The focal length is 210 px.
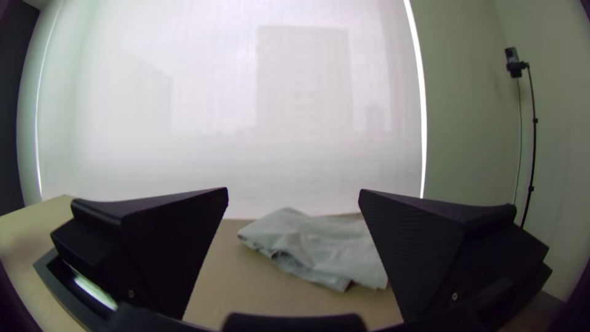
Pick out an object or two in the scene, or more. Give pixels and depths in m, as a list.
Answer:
- shirt [313, 246]: 0.342 m

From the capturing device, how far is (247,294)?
0.24 m

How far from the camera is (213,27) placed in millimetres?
562

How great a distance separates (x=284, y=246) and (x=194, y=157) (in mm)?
382

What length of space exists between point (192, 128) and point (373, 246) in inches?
21.31

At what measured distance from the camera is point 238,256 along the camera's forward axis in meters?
0.35

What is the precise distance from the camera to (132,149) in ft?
1.76

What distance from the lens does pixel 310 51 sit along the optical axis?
0.59 m

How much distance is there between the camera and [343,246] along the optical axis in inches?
12.81

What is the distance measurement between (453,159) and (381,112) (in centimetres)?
29.9

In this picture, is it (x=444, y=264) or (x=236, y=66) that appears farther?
(x=236, y=66)

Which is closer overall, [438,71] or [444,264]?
[444,264]

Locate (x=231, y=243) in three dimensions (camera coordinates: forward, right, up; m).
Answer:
(0.403, -0.135, -0.222)

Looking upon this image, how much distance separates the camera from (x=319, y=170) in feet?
1.98

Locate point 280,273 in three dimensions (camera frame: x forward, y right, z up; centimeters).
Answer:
(30.2, -2.2, -22.3)

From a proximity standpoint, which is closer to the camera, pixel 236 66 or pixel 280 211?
pixel 280 211

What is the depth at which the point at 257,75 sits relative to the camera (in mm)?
581

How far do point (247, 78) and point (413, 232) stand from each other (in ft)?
1.92
